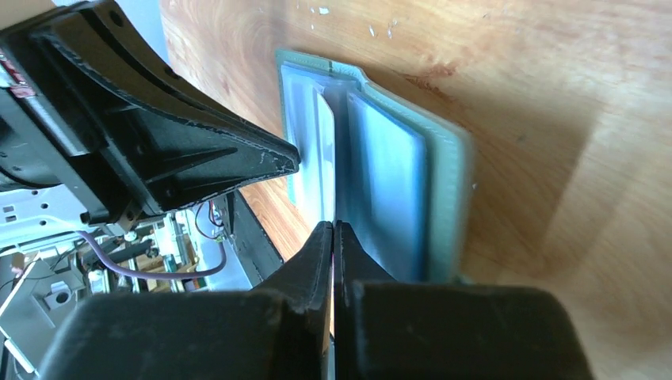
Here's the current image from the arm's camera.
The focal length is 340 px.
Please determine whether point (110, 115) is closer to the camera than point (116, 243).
yes
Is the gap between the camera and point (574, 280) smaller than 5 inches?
yes
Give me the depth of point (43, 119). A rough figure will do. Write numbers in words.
five inches
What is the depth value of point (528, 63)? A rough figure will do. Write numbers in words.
three inches
